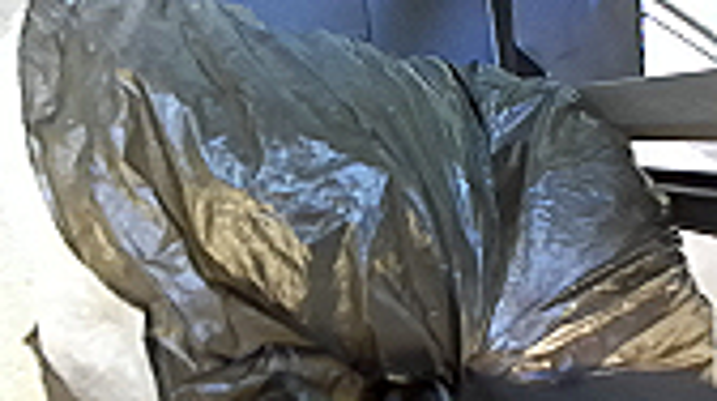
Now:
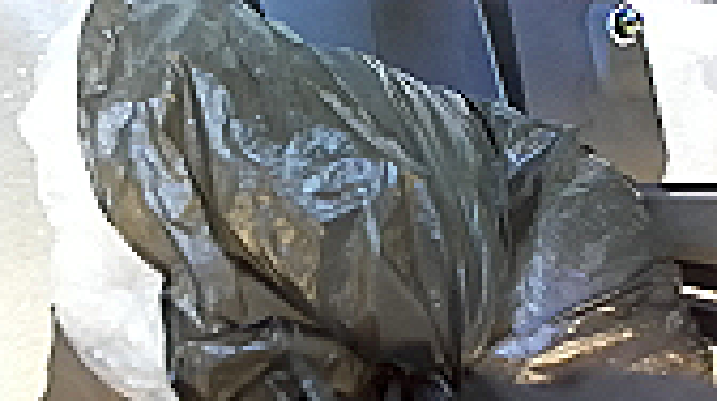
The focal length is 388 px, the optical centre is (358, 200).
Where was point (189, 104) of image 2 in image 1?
[150, 127]
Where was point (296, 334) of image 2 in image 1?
[293, 359]
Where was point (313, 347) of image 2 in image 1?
[312, 369]
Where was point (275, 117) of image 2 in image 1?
[245, 131]
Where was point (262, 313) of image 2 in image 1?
[256, 342]
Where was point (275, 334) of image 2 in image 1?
[271, 363]
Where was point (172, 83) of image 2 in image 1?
[128, 104]
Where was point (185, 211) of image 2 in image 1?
[161, 243]
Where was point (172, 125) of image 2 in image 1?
[134, 153]
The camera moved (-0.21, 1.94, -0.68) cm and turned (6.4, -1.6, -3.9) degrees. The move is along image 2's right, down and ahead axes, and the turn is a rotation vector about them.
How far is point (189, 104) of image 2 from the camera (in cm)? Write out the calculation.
Same point in image 1: (150, 127)
Lens distortion: small
With the camera's turn undone = (150, 127) rotated by (-6.4, 1.6, 3.9) degrees = (171, 159)
Shift in y = 159 - 104 = 55 px
Pixels from centre = 159 - 200 = -41 px
Depth = (focal length * move down - pixels from centre * move ahead) / shift = (388 * 1.94 - (-41) * (-0.68)) / 55 = (752.72 - 27.88) / 55 = 724.84 / 55 = 13.2 cm
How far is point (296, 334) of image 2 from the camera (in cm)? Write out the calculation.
Same point in image 1: (293, 359)
Lens distortion: small
With the camera's turn undone = (293, 359) rotated by (-6.4, 1.6, 3.9) degrees = (288, 407)
Shift in y = 407 - 334 = 73 px
Pixels from centre = 407 - 200 = 207 px
Depth = (focal length * move down - pixels from centre * move ahead) / shift = (388 * 1.94 - 207 * (-0.68)) / 73 = (752.72 - (-140.76)) / 73 = 893.48 / 73 = 12.2 cm
